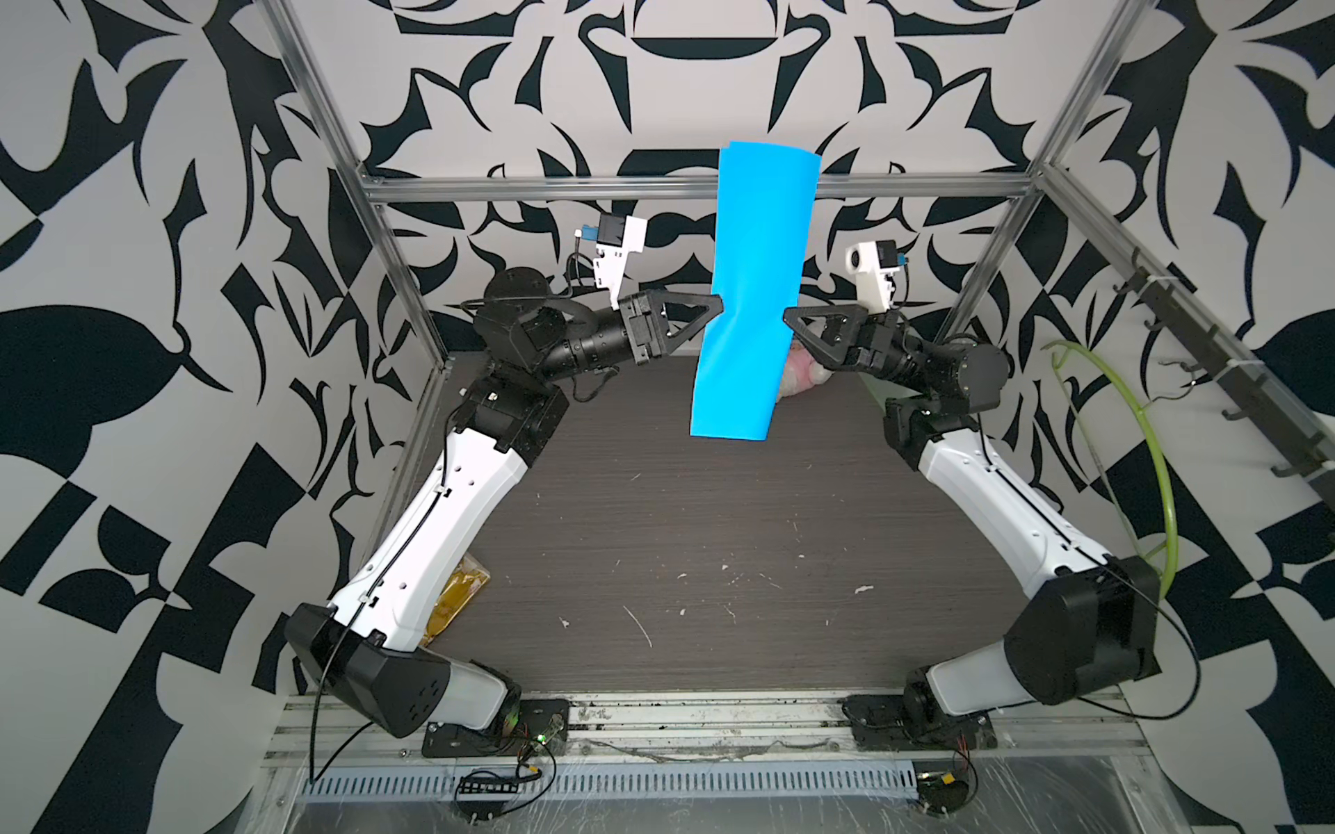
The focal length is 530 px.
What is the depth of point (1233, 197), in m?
0.629
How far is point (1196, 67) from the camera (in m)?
0.669
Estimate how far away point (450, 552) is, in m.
0.425
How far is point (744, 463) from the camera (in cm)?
103.1
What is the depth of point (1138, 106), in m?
0.762
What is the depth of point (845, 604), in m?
0.867
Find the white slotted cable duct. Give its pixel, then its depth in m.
(358, 787), 0.708 m
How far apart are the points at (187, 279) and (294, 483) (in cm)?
32.9
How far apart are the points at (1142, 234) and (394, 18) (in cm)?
110.7
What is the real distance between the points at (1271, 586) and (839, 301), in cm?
77.8
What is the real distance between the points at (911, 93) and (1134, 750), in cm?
102.1
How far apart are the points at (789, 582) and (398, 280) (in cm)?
95.7
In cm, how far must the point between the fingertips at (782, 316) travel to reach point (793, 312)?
1.2
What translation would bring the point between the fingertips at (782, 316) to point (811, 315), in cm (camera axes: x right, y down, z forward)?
3.0, -0.1, -0.1
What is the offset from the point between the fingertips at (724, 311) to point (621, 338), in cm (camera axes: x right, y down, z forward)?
-10.2, 3.1, -2.9
